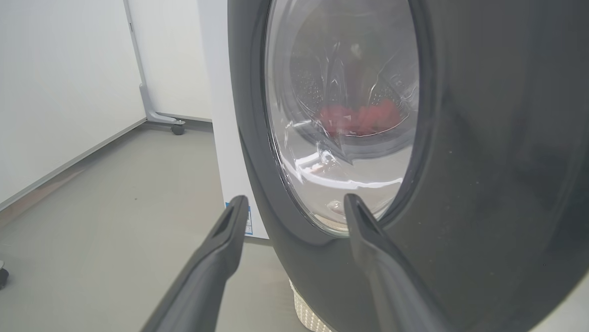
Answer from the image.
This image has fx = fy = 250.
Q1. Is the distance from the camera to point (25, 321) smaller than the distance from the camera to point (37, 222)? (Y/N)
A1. Y

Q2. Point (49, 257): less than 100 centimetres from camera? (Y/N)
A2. Y

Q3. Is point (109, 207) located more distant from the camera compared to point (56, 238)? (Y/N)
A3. Y

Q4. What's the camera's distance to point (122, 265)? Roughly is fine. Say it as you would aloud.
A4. forty-seven centimetres

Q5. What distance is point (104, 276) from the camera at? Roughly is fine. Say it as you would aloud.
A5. forty-five centimetres

